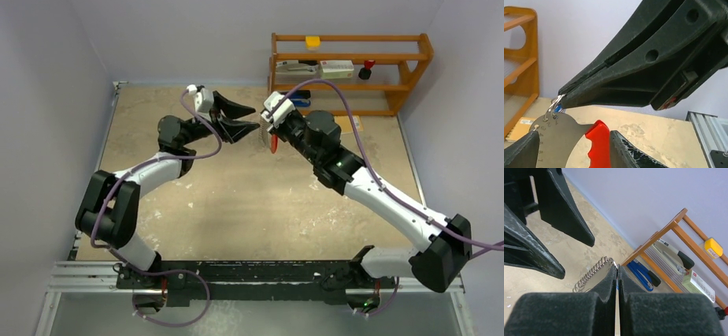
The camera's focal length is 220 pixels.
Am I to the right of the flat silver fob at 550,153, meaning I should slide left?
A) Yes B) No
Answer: A
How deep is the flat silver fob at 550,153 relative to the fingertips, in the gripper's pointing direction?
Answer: 1.2 centimetres
